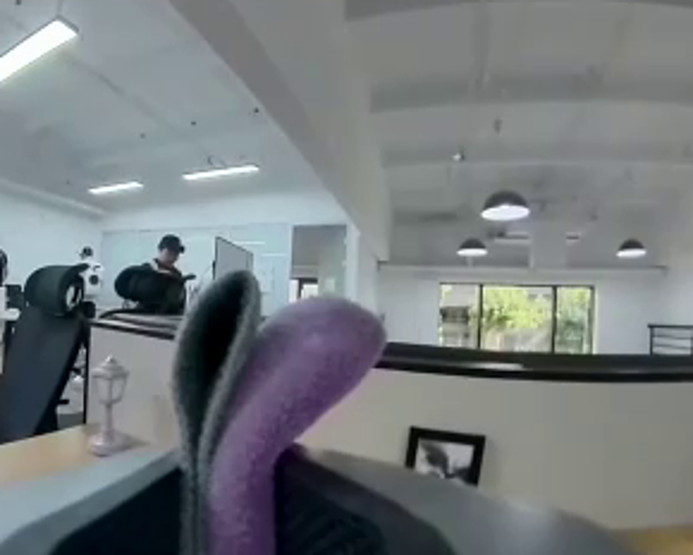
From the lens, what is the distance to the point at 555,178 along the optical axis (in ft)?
17.993

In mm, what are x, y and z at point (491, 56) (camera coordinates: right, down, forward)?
(1559, -2136, 3348)

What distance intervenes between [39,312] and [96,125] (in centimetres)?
457.2

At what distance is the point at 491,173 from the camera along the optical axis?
18.082 feet

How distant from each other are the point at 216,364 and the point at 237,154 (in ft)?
17.965

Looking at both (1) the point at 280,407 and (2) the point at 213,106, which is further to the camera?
(2) the point at 213,106

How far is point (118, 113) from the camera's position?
12.389 feet

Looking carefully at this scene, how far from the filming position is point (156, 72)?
3.207m

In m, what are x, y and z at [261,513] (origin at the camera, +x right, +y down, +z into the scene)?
(-0.019, 0.065, 0.087)

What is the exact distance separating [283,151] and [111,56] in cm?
273.2

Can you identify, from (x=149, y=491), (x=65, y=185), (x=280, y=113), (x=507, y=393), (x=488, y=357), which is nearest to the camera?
(x=149, y=491)

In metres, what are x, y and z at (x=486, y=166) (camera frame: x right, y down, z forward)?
(2.144, -1.614, 5.423)

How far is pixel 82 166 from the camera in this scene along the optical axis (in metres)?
4.703

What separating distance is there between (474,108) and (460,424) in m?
4.422

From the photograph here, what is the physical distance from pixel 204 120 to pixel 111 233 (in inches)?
94.99

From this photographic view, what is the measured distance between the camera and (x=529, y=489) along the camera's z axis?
20.55 inches

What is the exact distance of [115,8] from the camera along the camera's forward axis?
2226mm

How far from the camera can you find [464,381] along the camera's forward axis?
561 millimetres

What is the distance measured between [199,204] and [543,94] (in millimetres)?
4951

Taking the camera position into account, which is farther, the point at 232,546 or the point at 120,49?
the point at 120,49

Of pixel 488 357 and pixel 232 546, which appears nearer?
pixel 232 546

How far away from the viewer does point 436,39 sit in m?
3.153

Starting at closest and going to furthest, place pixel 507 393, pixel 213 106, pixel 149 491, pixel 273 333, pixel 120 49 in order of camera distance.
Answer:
pixel 149 491 < pixel 273 333 < pixel 507 393 < pixel 120 49 < pixel 213 106
